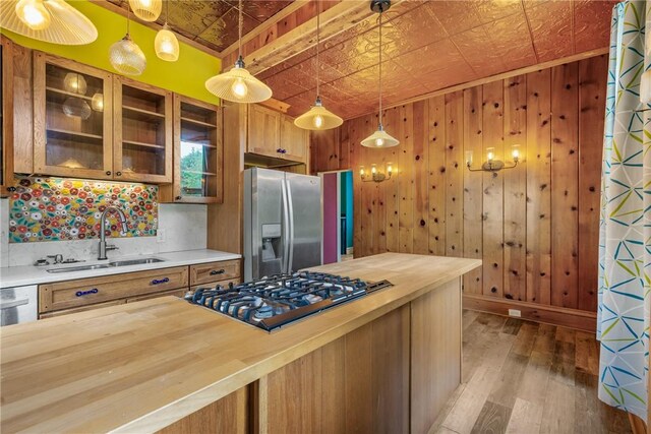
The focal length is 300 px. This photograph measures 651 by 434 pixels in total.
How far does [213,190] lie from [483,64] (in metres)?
3.27

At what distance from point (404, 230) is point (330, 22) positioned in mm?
2951

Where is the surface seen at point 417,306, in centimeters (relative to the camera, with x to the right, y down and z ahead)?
(49, 48, 161)

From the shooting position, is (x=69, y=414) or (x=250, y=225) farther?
(x=250, y=225)

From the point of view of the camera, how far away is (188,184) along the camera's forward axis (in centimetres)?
299

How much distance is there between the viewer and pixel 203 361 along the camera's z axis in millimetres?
751

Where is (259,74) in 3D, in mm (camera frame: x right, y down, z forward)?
(-779, -1691, 3570)

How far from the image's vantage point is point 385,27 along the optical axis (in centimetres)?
266

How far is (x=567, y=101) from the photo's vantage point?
3.24 meters

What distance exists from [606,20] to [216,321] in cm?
380

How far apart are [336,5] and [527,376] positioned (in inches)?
123

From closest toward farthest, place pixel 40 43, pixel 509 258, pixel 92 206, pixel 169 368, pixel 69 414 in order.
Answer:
pixel 69 414
pixel 169 368
pixel 40 43
pixel 92 206
pixel 509 258

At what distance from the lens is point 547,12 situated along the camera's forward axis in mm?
2494

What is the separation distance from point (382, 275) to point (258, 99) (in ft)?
4.03

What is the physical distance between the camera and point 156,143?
2.79 metres

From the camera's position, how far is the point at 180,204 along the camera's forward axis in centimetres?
322

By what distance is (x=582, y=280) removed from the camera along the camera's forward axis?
3.17 m

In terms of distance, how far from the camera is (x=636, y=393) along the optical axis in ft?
5.75

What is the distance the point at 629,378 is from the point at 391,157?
3423 mm

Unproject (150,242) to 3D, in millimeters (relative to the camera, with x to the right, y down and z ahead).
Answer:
(-1724, 250, 2955)

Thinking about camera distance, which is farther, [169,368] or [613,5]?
[613,5]

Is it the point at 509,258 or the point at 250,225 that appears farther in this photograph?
the point at 509,258

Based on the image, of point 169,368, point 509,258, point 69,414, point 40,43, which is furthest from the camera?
point 509,258
